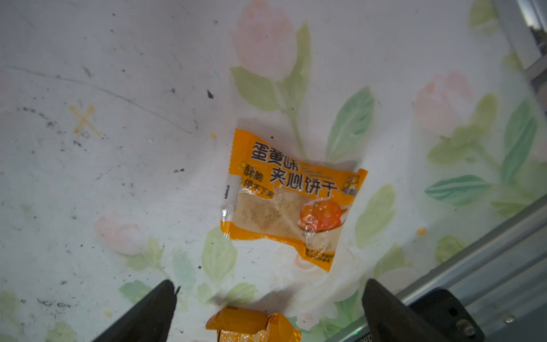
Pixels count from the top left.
remaining fingertip advance to the small packet located at x=289, y=198 ... 53 mm
the small packet located at x=289, y=198 left/right from fingers ... 17 mm right
the small packet located at x=289, y=198 vert. offset from the tool axis, wrist cam ... 17 mm up
